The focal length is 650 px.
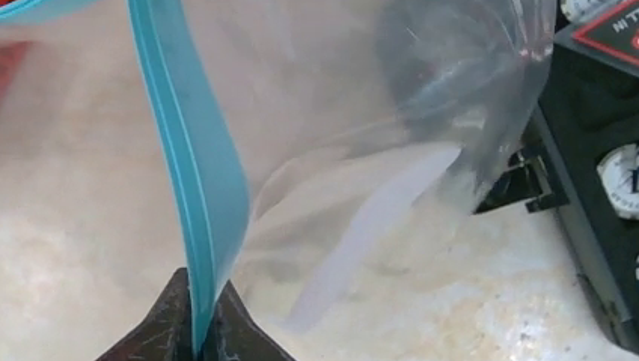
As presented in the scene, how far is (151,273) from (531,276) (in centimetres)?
23.3

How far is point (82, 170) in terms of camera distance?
0.426 metres

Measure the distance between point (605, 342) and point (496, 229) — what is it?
0.283ft

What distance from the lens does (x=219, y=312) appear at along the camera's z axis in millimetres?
110

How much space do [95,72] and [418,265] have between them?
24.7 centimetres

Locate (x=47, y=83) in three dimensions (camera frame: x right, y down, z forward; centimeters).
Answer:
(-18.9, -6.8, 43.3)

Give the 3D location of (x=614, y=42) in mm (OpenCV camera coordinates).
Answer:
(151, -72, 366)

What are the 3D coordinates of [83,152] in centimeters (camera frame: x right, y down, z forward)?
(-16.1, -1.9, 42.7)

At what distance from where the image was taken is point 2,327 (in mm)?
419

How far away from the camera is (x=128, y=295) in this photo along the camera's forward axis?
0.416m

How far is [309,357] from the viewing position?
0.407 m

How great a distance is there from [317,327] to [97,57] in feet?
0.763

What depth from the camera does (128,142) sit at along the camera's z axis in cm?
42.6

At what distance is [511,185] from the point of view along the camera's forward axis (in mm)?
375

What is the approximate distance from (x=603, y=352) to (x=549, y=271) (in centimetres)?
5.4

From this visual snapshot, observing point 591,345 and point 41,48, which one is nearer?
point 591,345

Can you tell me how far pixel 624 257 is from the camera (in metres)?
0.352

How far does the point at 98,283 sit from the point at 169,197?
7.5 cm

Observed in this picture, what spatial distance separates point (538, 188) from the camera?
367 millimetres
